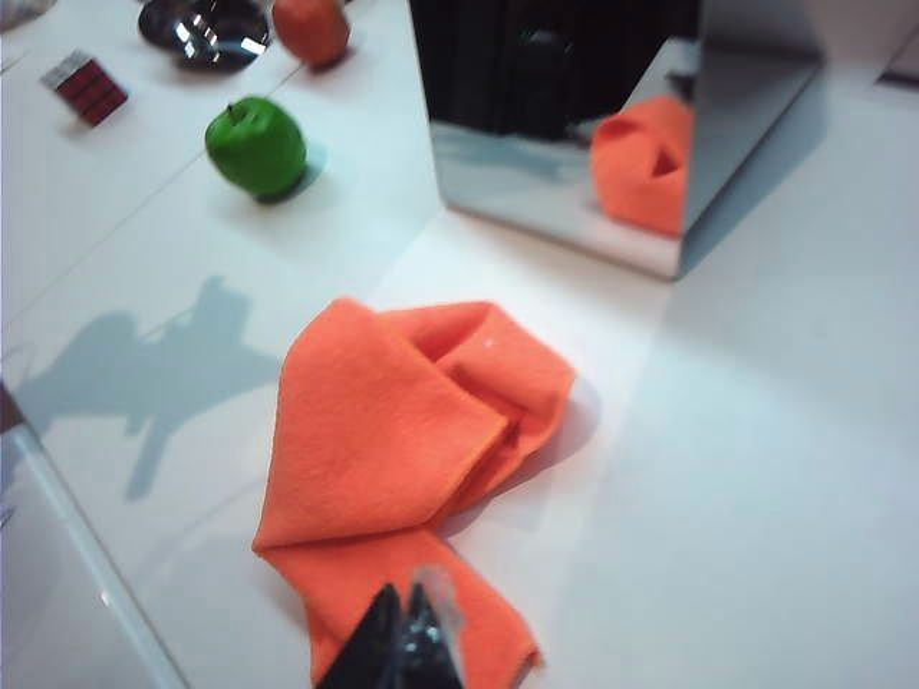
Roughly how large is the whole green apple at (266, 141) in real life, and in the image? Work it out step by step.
Real size ≈ 7.7 cm
Opposite edges: (228, 180), (292, 116)
Size in the image = √((292 - 228)² + (180 - 116)²) = 91 px
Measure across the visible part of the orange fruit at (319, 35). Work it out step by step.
Real size ≈ 7.1 cm
Opposite edges: (277, 35), (349, 35)
Size in the image = 349 - 277 = 72 px
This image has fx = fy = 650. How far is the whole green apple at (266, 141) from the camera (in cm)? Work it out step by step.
Depth = focal length · real size / size in the image = 650 · 7.7 / 91 = 55.0 cm
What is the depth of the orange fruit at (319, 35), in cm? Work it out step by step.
Depth = focal length · real size / size in the image = 650 · 7.1 / 72 = 64.1 cm
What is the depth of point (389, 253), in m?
0.501
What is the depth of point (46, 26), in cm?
104.7
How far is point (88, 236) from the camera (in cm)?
65.1
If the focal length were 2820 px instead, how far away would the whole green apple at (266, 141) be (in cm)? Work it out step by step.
Depth = focal length · real size / size in the image = 2820 · 7.7 / 91 = 238.6 cm
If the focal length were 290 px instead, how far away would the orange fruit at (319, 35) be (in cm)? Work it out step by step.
Depth = focal length · real size / size in the image = 290 · 7.1 / 72 = 28.6 cm
